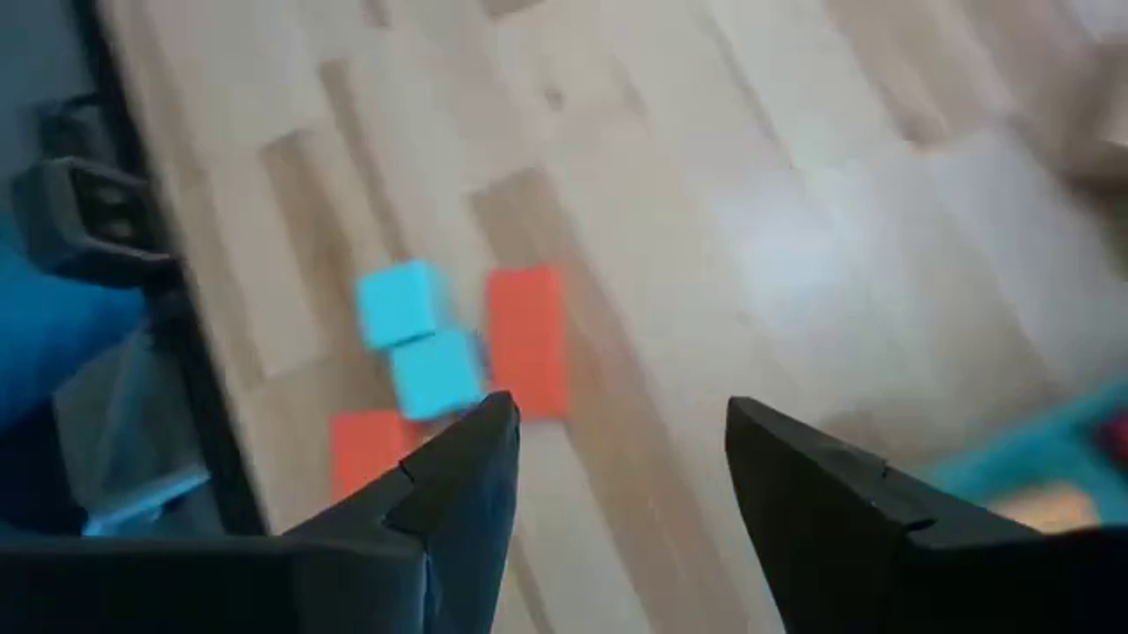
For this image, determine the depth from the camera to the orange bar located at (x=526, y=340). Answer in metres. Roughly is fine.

About 0.23m.

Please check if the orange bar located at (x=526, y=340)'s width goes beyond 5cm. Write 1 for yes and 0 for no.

0

